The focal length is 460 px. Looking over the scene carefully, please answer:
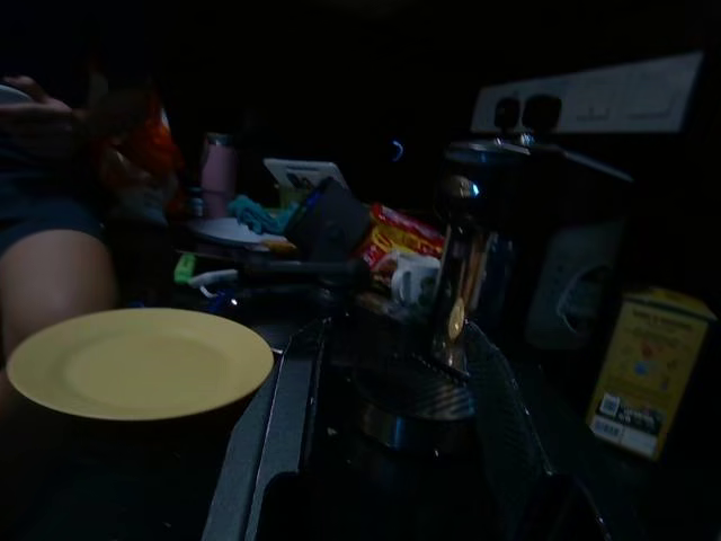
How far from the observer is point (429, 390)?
40.7cm

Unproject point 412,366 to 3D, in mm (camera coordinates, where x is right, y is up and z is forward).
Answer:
(49, -103, 450)

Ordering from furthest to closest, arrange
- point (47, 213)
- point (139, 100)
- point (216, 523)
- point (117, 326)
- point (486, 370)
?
1. point (139, 100)
2. point (47, 213)
3. point (117, 326)
4. point (486, 370)
5. point (216, 523)

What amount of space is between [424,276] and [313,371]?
0.619 meters

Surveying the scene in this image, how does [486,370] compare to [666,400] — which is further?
[666,400]

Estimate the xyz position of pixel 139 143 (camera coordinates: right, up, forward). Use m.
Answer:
(-0.492, 0.260, 0.993)

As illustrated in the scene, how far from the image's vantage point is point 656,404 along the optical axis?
15.94 inches

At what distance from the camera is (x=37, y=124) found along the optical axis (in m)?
0.608

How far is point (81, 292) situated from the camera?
1.764 ft

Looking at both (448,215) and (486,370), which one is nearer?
(486,370)

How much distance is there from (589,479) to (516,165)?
0.335 metres

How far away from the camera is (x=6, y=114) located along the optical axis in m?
0.581

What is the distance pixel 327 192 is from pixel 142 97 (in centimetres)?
42.9

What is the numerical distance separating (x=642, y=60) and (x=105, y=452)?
68.3 centimetres

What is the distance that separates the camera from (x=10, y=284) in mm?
573

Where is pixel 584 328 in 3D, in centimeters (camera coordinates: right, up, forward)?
(20.1, -6.0, 41.6)

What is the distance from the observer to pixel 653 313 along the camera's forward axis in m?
0.402

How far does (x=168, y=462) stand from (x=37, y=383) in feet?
0.414

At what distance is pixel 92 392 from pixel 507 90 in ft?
2.352

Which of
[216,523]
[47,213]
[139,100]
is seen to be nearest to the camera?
[216,523]

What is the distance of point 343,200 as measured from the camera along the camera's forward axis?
79.2 cm

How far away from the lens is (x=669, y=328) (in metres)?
0.396

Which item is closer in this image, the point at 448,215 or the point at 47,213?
the point at 448,215
